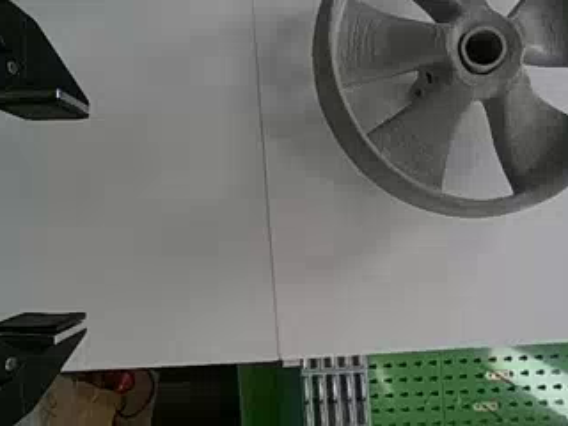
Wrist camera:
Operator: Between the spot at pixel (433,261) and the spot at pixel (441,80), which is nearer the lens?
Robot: Of the spot at pixel (441,80) and the spot at pixel (433,261), the camera is closer to the spot at pixel (441,80).
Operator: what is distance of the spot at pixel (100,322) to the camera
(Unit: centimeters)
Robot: Seen from the camera, the spot at pixel (100,322) lies at a depth of 43.7 cm.
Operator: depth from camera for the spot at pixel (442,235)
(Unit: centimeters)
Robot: Along the camera's viewing axis, the spot at pixel (442,235) is 45.3 cm out.
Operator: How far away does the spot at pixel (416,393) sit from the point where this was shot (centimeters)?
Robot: Measured from the camera, the spot at pixel (416,393) is 131.1 cm away.
